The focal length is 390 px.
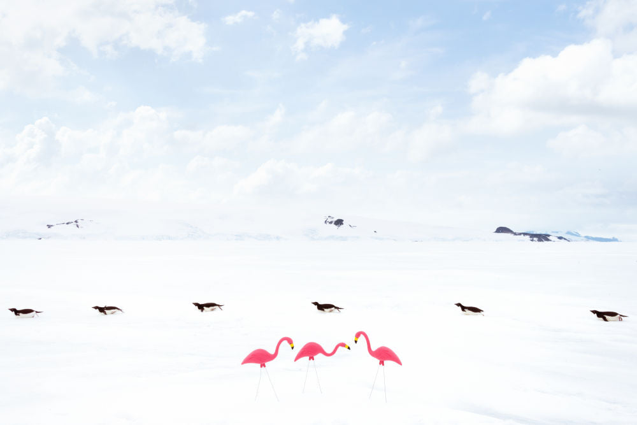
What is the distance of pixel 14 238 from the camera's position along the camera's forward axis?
52.2m

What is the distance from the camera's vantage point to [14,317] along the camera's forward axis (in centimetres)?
954

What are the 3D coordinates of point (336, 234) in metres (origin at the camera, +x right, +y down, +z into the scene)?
(3.33, 4.23, 74.56)

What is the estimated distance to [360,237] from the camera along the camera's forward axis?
74500 millimetres

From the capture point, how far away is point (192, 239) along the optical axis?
198 ft

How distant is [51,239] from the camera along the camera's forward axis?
172 feet

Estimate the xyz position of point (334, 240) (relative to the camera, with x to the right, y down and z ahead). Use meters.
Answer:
(2.86, 5.14, 72.06)

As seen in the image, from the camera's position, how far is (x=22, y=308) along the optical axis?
10.8 metres

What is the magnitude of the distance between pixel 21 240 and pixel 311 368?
58.1 metres

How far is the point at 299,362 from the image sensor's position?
646 centimetres

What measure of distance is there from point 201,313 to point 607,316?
976 centimetres

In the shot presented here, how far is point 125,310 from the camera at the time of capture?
10.5 meters

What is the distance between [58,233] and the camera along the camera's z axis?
5553 cm

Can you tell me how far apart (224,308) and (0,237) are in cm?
5619

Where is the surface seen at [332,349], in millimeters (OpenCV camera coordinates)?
(263, 2634, 7551)
